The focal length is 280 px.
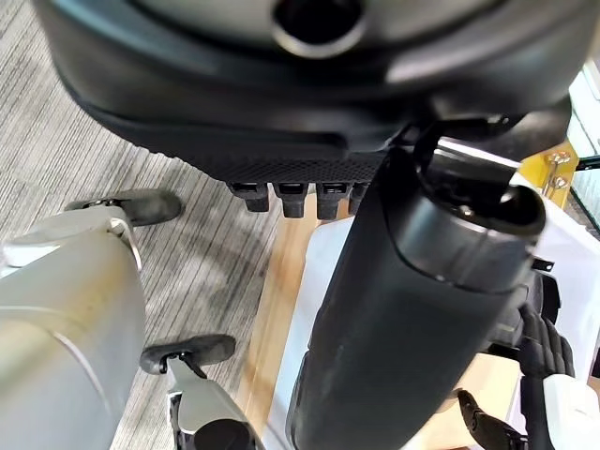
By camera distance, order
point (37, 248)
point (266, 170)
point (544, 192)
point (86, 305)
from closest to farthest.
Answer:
point (266, 170)
point (86, 305)
point (37, 248)
point (544, 192)

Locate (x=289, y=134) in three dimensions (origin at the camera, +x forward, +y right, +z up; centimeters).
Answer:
(5.3, -0.5, 1.9)

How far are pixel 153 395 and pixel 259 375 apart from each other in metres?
0.217

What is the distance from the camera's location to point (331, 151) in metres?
0.060

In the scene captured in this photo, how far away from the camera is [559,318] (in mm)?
444

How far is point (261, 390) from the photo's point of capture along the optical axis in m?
0.554

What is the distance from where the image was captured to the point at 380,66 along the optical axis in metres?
0.043

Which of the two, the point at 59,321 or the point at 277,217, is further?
the point at 277,217

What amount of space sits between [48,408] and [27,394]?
11mm

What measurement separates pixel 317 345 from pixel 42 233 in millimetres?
357

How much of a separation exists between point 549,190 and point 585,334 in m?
0.456

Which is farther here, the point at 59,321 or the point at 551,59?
the point at 59,321

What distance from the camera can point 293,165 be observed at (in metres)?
0.084

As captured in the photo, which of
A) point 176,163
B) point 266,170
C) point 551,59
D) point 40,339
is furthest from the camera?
point 176,163

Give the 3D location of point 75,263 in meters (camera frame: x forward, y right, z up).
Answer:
(0.204, -0.171, -0.020)

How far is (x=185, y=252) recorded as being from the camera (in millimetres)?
564

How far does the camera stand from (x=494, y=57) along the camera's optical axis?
41mm

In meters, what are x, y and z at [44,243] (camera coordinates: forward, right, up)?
(0.263, -0.250, -0.006)

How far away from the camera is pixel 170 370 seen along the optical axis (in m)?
0.487

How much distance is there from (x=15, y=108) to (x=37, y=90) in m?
0.046

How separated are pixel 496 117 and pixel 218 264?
23.40 inches

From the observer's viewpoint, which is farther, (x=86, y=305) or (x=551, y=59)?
(x=86, y=305)

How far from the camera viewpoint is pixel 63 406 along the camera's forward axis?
12.7 centimetres
